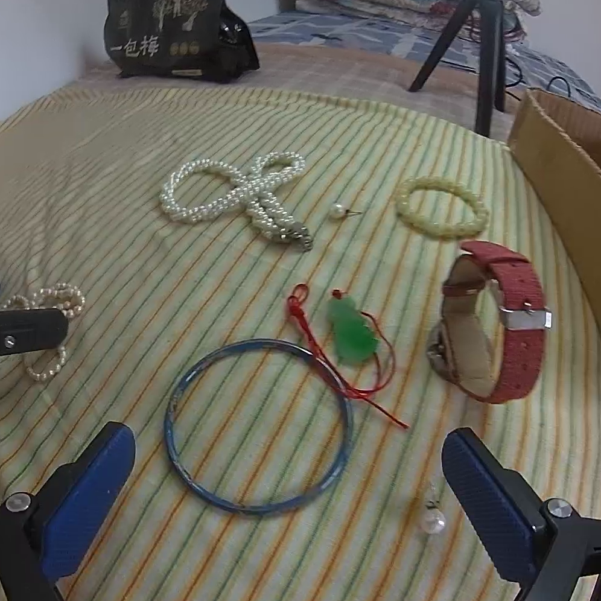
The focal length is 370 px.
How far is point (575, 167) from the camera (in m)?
0.154
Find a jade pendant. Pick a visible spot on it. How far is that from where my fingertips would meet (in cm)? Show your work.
Where the fingertips would meet: pixel (287, 420), depth ≈ 12.9 cm
Jade pendant: pixel (351, 335), depth ≈ 15.4 cm
Forward = object depth − fingertip depth = 15.4 − 12.9 = 2.5 cm
Right of the fingertips ≈ 2.7 cm
Down from the fingertips ≈ -2.9 cm
Total distance = √(forward² + right² + down²) = √(2.5² + 2.7² + (-2.9)²) = 4.7 cm
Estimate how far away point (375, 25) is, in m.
0.720
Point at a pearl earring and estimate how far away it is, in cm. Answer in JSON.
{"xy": [434, 519], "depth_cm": 10.7}
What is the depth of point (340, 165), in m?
0.236
